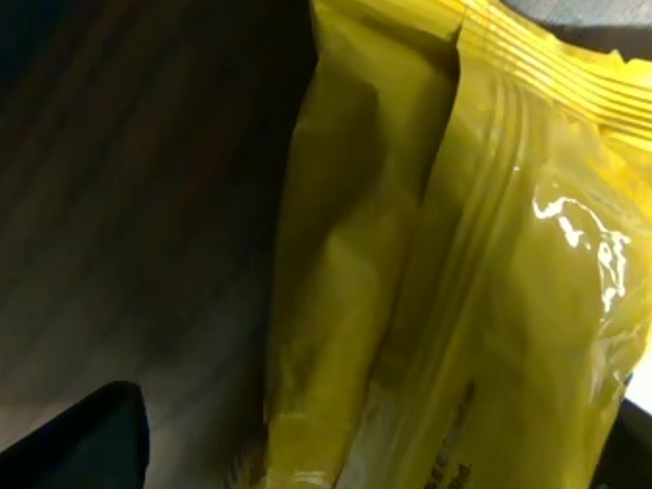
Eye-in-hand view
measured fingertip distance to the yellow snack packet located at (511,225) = 2 in
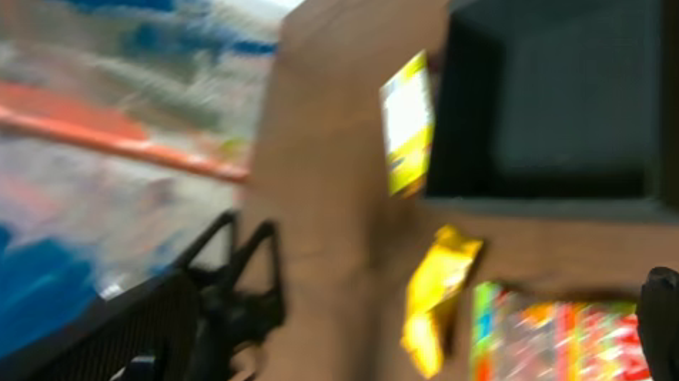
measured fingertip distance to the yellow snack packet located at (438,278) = 14 in
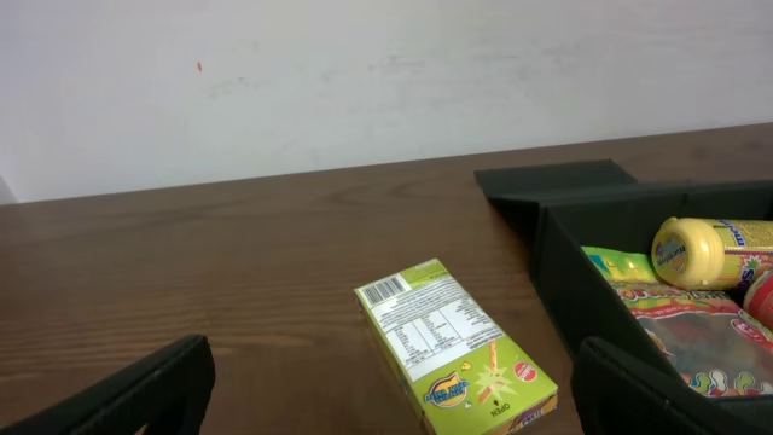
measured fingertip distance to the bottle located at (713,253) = 12 in
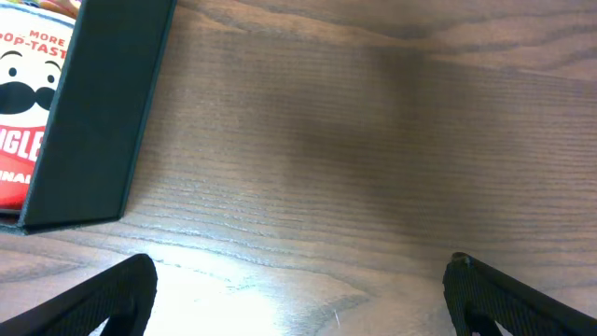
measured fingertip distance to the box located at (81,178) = 5 in
